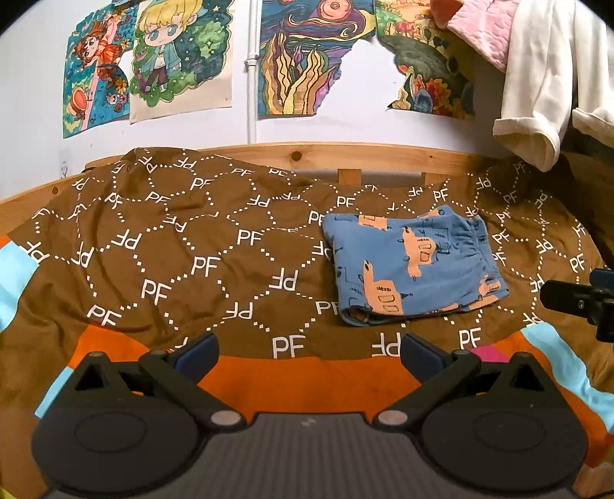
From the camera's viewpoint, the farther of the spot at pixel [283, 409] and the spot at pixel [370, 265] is the spot at pixel [370, 265].
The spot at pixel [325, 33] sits 472mm from the camera.
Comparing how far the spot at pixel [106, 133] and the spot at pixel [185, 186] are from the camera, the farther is the spot at pixel [106, 133].
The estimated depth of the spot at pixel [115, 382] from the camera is 64mm.
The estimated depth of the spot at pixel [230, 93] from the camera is 521mm.
